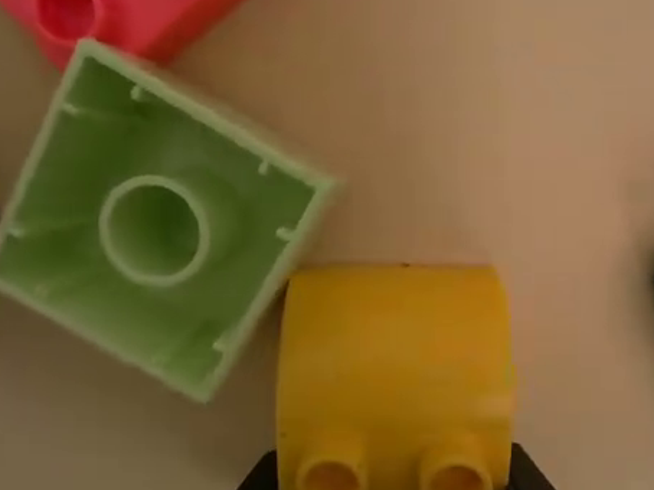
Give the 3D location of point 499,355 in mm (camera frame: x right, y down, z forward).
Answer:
(22, 14, 70)

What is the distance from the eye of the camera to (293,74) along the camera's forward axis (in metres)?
0.088

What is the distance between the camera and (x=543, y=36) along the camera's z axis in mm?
81

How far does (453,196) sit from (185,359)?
0.154 ft

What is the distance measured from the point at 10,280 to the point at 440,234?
0.062m

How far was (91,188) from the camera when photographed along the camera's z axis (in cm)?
8.6

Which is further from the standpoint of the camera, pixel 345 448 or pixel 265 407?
pixel 265 407

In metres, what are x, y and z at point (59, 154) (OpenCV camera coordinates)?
(-0.035, -0.012, 0.079)

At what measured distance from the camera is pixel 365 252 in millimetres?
91

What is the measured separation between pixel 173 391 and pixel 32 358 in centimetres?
2.6

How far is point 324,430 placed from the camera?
71 millimetres

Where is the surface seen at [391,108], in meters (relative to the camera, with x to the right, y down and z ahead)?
(0.010, -0.021, 0.087)

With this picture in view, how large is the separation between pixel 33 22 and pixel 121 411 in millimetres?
64

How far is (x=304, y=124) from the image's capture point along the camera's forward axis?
0.292ft

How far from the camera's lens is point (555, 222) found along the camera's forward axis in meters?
0.086

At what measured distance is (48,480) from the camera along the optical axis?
10.9 cm

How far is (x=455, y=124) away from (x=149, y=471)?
0.082m

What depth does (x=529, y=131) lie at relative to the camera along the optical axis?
0.276ft

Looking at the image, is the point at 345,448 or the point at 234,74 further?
the point at 234,74

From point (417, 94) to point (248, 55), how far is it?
0.026 meters
